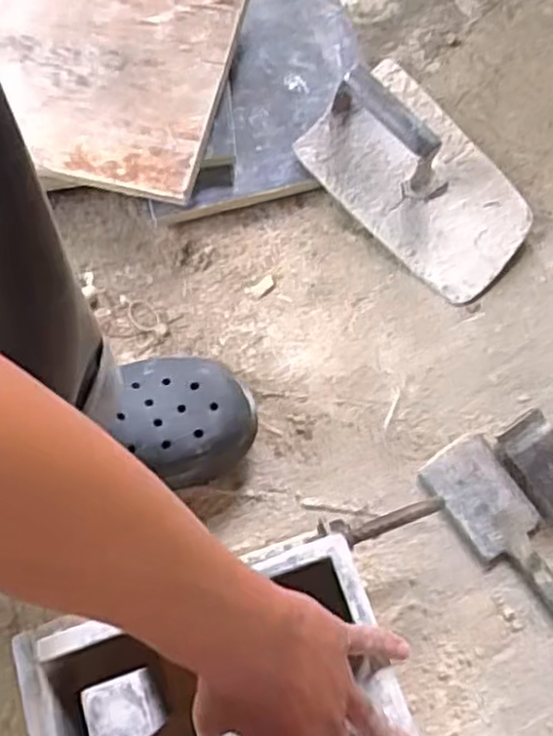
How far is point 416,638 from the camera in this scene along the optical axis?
0.607m

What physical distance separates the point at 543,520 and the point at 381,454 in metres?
0.150

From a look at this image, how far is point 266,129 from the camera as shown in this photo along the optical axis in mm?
737

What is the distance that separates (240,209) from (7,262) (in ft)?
1.405

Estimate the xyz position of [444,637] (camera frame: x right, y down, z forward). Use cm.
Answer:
(13.7, 22.0, 60.7)

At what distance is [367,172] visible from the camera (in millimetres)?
716

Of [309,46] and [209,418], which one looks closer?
[209,418]

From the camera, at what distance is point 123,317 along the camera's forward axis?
0.695 metres

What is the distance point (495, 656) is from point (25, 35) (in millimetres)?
718

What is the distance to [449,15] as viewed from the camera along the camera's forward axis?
83.1cm

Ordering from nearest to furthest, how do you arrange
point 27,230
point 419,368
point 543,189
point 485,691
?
1. point 27,230
2. point 485,691
3. point 419,368
4. point 543,189

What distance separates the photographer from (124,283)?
70.5cm

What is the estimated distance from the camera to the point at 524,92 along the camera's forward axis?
79.3 centimetres

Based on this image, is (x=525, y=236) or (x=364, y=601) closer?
(x=364, y=601)

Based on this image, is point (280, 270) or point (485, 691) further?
point (280, 270)

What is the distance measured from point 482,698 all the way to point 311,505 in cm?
20.3

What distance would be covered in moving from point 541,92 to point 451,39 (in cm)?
11.8

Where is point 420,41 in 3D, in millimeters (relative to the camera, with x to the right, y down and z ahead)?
(162, -366, 810)

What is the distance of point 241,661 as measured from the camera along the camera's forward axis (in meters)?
0.350

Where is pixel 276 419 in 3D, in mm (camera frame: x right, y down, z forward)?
(0, 46, 663)

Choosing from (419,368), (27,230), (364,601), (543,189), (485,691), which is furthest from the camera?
(543,189)

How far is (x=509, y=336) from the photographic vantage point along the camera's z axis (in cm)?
69.5

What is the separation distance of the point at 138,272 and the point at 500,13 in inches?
20.50
